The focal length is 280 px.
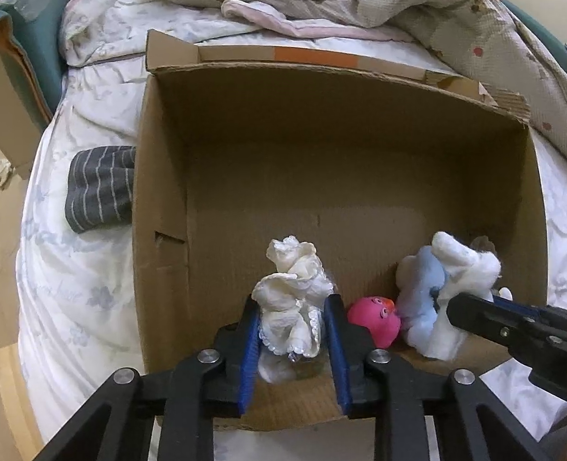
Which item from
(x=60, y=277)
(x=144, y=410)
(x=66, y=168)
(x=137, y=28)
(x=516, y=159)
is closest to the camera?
(x=144, y=410)

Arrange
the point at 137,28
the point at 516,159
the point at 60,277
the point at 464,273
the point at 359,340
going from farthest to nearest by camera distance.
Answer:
the point at 137,28 > the point at 60,277 > the point at 516,159 > the point at 464,273 > the point at 359,340

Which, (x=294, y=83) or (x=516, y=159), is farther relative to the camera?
(x=516, y=159)

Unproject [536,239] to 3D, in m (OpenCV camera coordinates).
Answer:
(0.206, 0.008, 0.163)

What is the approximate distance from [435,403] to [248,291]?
0.169m

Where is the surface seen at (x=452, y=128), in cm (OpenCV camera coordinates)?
(13.7, -8.3, 19.1)

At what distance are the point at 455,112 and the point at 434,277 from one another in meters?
0.122

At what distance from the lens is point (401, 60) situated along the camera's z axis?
1.547 feet

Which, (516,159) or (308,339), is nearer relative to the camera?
(308,339)

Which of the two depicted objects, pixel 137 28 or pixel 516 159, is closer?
pixel 516 159

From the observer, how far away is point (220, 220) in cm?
21.9

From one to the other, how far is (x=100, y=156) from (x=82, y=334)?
180mm

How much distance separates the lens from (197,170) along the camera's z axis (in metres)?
0.219

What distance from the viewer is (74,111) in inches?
12.03

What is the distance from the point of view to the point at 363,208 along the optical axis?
0.774 feet

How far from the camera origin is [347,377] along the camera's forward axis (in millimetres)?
72

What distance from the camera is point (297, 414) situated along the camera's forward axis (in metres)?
0.125

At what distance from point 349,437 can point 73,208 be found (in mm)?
318

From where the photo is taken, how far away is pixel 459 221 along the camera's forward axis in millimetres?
251

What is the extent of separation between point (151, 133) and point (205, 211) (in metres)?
0.098

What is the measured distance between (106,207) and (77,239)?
0.049 meters

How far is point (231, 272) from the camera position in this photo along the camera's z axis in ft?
0.709

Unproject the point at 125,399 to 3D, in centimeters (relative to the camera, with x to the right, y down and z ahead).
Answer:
(-4.3, 4.6, 5.8)
